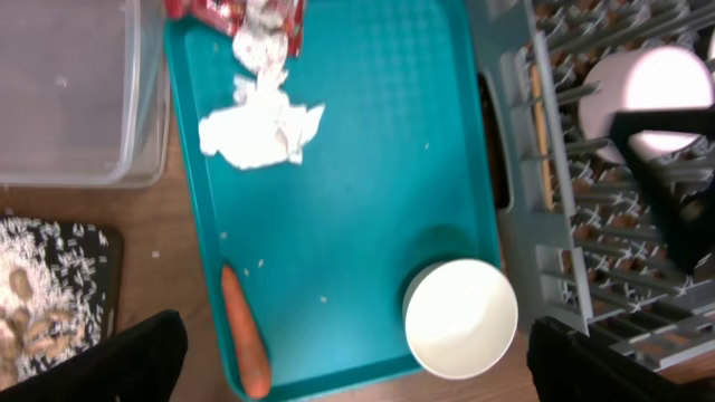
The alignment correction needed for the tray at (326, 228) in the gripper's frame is 3.3 cm left and 11.7 cm down.
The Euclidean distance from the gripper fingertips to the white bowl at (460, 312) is 29.2 cm.
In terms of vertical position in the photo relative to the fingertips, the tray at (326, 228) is further up.
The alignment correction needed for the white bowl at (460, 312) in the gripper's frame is 10.1 cm right and 18.4 cm down.
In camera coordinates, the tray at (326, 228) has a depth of 37.5 cm.
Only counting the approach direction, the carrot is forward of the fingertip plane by 16.8 cm.
